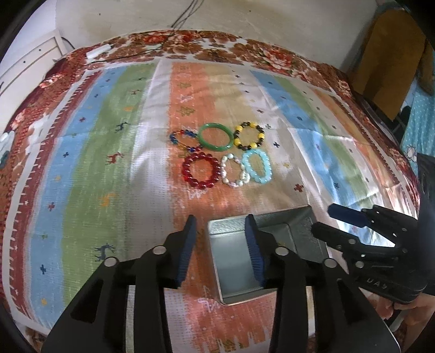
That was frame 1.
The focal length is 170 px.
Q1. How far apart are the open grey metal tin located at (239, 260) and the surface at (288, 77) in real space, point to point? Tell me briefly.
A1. They're about 33.2 in apart.

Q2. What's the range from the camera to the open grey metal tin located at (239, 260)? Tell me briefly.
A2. 8.2 in from the camera.

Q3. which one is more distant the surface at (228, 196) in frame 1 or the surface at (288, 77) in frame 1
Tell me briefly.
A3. Farther: the surface at (288, 77) in frame 1

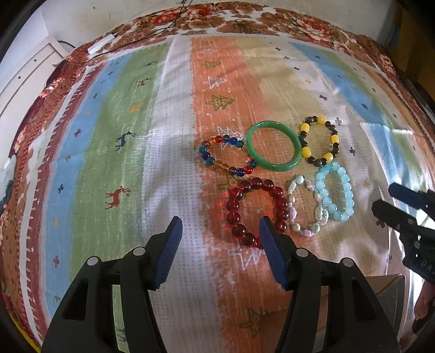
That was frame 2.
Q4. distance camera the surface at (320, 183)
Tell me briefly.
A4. I'd estimate 6.9 in.

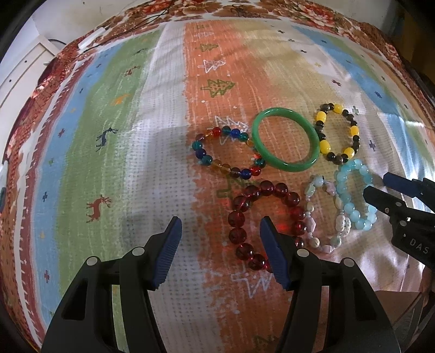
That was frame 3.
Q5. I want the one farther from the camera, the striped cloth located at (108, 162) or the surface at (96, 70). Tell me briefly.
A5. My answer is the surface at (96, 70).

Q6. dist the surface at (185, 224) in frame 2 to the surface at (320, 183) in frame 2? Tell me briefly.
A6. 6.4 in or so.

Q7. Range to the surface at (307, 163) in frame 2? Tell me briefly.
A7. The camera is 7.4 in from the surface at (307, 163) in frame 2.

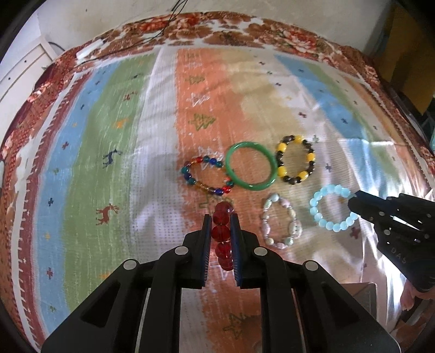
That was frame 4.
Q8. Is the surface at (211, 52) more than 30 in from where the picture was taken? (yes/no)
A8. no

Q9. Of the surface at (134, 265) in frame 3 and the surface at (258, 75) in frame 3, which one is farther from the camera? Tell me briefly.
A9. The surface at (258, 75) in frame 3, I'd say.

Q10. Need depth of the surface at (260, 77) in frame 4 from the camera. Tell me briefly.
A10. 13.2 in from the camera.

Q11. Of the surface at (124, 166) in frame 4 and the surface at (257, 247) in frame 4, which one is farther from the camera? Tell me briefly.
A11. The surface at (124, 166) in frame 4 is deeper.

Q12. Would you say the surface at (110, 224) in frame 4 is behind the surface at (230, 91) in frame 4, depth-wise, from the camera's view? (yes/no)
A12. no

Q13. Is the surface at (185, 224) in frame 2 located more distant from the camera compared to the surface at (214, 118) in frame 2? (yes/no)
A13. no

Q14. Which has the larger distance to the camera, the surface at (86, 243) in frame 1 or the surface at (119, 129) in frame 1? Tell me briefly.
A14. The surface at (119, 129) in frame 1 is more distant.

